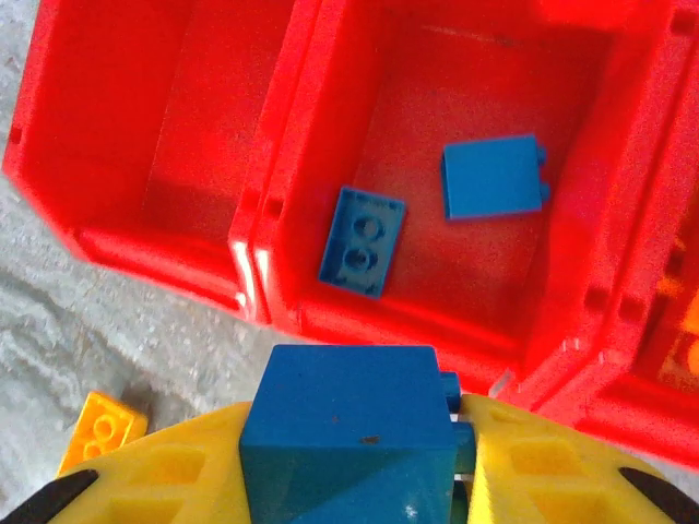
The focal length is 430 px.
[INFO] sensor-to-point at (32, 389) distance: 27.4 centimeters.
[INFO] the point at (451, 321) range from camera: 20.3 centimeters.
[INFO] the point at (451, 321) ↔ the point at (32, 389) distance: 27.0 centimeters.
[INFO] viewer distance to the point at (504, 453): 6.7 centimeters.
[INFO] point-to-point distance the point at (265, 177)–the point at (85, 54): 11.9 centimeters.
